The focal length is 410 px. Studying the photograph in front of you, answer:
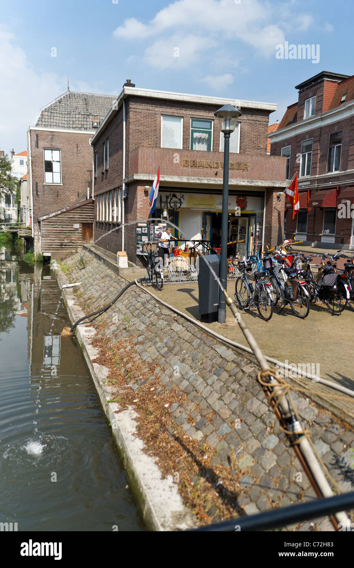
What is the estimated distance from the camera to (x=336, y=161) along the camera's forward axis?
2656cm

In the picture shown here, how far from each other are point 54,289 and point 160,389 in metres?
15.5

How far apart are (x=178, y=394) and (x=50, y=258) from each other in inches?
1066

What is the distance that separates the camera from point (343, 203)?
25250mm

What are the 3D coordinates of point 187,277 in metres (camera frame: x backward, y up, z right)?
(-13.69, 0.22, 0.33)

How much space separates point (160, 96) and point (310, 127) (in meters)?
16.1

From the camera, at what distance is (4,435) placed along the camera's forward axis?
267 inches

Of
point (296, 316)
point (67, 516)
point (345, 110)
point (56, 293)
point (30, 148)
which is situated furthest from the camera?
point (30, 148)

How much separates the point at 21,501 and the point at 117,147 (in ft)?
54.9

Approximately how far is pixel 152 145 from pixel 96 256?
23.0 ft

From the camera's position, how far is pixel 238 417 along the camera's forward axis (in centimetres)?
523

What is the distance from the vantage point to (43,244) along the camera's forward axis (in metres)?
30.0

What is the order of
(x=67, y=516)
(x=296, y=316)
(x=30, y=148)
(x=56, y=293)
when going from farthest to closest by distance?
1. (x=30, y=148)
2. (x=56, y=293)
3. (x=296, y=316)
4. (x=67, y=516)

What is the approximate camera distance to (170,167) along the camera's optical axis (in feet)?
52.4

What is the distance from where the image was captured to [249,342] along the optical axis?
2658 millimetres

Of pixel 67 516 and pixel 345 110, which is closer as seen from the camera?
pixel 67 516

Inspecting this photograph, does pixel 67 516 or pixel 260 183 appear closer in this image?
pixel 67 516

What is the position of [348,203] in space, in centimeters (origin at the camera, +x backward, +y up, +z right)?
(-2484, 485, 1029)

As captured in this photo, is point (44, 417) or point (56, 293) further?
point (56, 293)

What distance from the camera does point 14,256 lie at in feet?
130

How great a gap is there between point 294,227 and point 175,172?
1740 cm

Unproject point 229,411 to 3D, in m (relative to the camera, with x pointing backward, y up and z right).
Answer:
(-5.44, -1.68, 0.69)

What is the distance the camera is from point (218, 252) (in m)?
17.8
